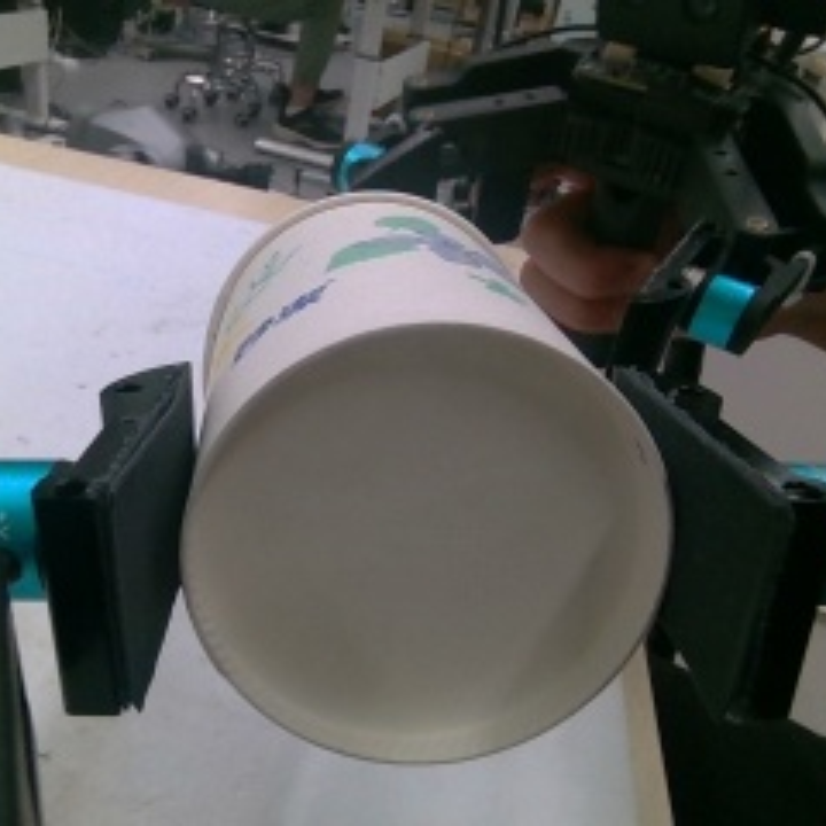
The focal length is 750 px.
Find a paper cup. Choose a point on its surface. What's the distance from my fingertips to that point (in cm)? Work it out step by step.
Where the fingertips would meet: at (397, 461), depth ≈ 11.4 cm
Paper cup: at (428, 524), depth ≈ 8.1 cm
Forward = object depth - fingertip depth = 8.1 - 11.4 = -3.3 cm
Right of the fingertips ≈ 0.1 cm
Down from the fingertips ≈ 0.5 cm
Total distance = √(forward² + right² + down²) = √((-3.3)² + 0.1² + 0.5²) = 3.3 cm
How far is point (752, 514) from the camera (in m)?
0.072
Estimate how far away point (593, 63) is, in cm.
21.4
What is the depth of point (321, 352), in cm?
7.6
